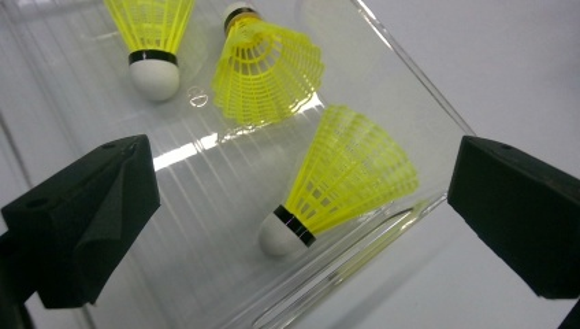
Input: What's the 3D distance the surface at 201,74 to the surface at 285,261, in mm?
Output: 132 mm
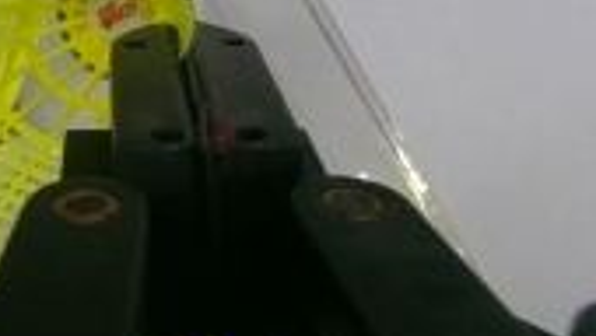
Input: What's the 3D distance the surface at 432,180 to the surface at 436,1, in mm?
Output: 60 mm
